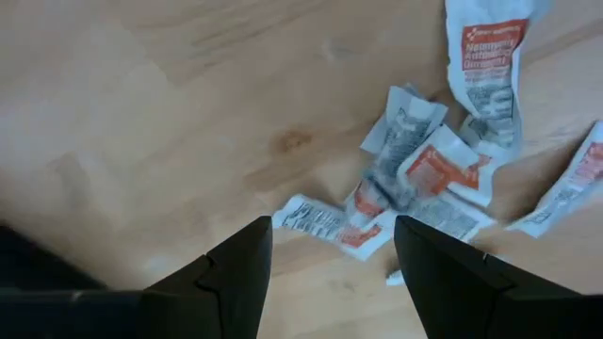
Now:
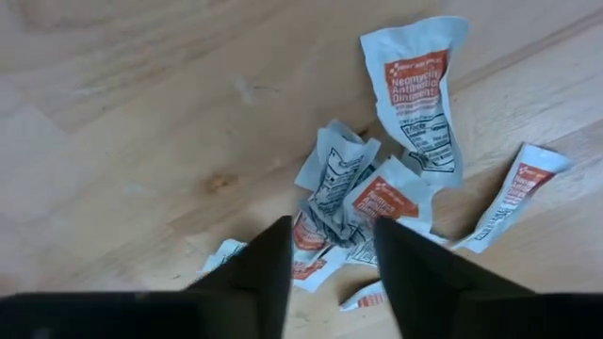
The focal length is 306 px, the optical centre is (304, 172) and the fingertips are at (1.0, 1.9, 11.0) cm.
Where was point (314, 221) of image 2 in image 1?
[373, 185]
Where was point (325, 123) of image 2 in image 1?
[396, 86]
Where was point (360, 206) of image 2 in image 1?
[413, 175]
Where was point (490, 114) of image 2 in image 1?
[563, 88]
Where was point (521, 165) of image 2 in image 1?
[593, 144]
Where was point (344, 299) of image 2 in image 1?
[391, 272]
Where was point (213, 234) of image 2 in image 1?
[280, 193]
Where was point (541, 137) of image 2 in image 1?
out of view
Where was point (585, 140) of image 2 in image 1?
out of view
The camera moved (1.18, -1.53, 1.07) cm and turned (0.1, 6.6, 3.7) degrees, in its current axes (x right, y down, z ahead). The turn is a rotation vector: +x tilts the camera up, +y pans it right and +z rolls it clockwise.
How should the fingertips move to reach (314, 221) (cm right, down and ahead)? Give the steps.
In image 1: (373, 185)
Lens distortion: small
With the camera's turn undone = (373, 185) rotated by (-0.1, -6.6, -3.7) degrees = (337, 182)
Shift in y = 182 - 221 = -39 px
Pixels from centre = 182 - 172 = 10 px
Depth = (focal length * move down - pixels from centre * move ahead) / shift = (306 * (-1.53) - 10 * 1.07) / (-39) = (-468.18 - 10.7) / (-39) = -478.88 / (-39) = 12.3 cm
Right of the camera = (x - centre x) * depth / focal length = (314 - 304) * 12.3 / 306 = 0.4 cm
Down from the camera = (y - centre y) * depth / focal length = (221 - 172) * 12.3 / 306 = 2.0 cm
From the fingertips = (right, down, depth) - fingertips = (0.4, 2.0, 12.3) - (1.0, 1.9, 11.0) = (-0.6, 0.1, 1.3) cm
Is that point where the fingertips would close? maybe
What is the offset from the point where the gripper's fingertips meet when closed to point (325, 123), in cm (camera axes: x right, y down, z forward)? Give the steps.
In image 1: (396, 86)
Lens distortion: small
With the camera's turn undone = (396, 86) rotated by (-0.1, -6.6, -3.7) degrees = (353, 84)
Shift in y = 84 - 123 = -39 px
Pixels from centre = 84 - 172 = -88 px
Depth = (focal length * move down - pixels from centre * move ahead) / shift = (306 * (-1.53) - (-88) * 1.07) / (-39) = (-468.18 - (-94.16)) / (-39) = -374.02 / (-39) = 9.6 cm
Right of the camera = (x - centre x) * depth / focal length = (325 - 304) * 9.6 / 306 = 0.7 cm
Down from the camera = (y - centre y) * depth / focal length = (123 - 172) * 9.6 / 306 = -1.5 cm
From the fingertips = (right, down, depth) - fingertips = (0.7, -1.5, 9.6) - (1.0, 1.9, 11.0) = (-0.3, -3.4, -1.4) cm
Is that point where the fingertips would close? no
